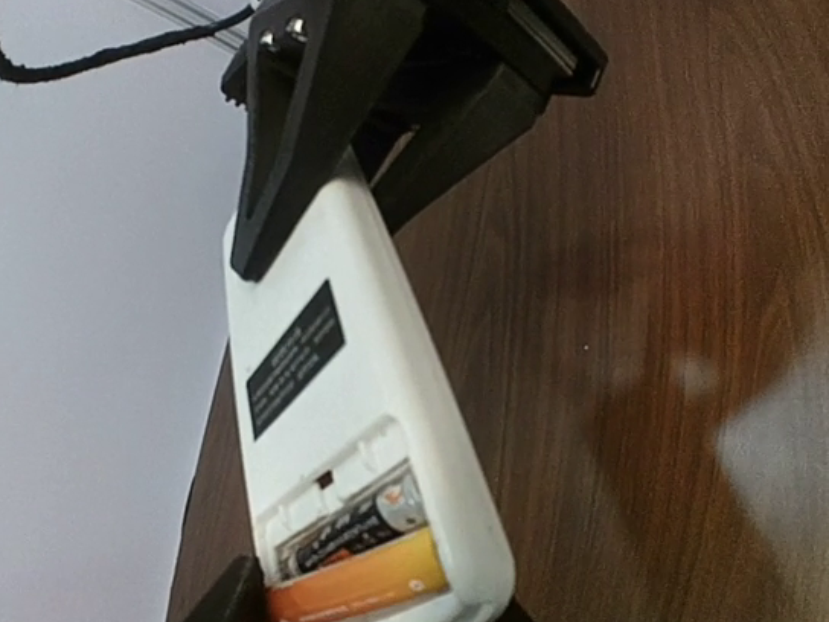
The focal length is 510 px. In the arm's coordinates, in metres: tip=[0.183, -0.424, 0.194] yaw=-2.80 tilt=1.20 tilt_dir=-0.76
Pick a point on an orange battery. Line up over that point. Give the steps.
Orange battery: pixel (396, 573)
Where the gripper would land: (359, 581)
Error right in the picture ≈ 0.025 m
Error up in the picture ≈ -0.001 m
Picture right, in the arm's axes = (cos(yaw), sin(yaw)) = (cos(-2.80), sin(-2.80)) = (-0.942, -0.335)
Picture up, in the arm's axes = (-sin(yaw), cos(yaw)) = (0.335, -0.942)
Move = error right × picture right + error up × picture up = 0.025 × (-0.942, -0.335) + (-0.001) × (0.335, -0.942) = (-0.024, -0.007) m
Goal = tip + move = (0.183, -0.424) + (-0.024, -0.007) = (0.159, -0.431) m
Distance to move = √((-0.024)² + (-0.007)²) = 0.025 m
Lined up before moving (within 0.02 m)? 0.025 ≥ 0.02, so no
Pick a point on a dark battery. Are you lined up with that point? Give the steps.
Dark battery: pixel (383, 514)
Where the gripper would land: (359, 581)
Error right in the picture ≈ 0.022 m
Error up in the picture ≈ 0.009 m
Picture right, in the arm's axes = (cos(yaw), sin(yaw)) = (cos(-2.80), sin(-2.80)) = (-0.942, -0.335)
Picture up, in the arm's axes = (-sin(yaw), cos(yaw)) = (0.335, -0.942)
Move = error right × picture right + error up × picture up = 0.022 × (-0.942, -0.335) + 0.009 × (0.335, -0.942) = (-0.018, -0.016) m
Goal = tip + move = (0.183, -0.424) + (-0.018, -0.016) = (0.165, -0.440) m
Distance to move = √((-0.018)² + (-0.016)²) = 0.024 m
Lined up (within 0.02 m)? 0.024 ≥ 0.02, so no
